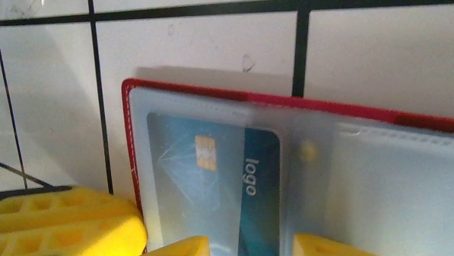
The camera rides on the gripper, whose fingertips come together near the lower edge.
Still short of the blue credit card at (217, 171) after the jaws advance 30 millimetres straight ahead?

Nope.

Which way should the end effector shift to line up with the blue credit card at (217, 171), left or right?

Left.

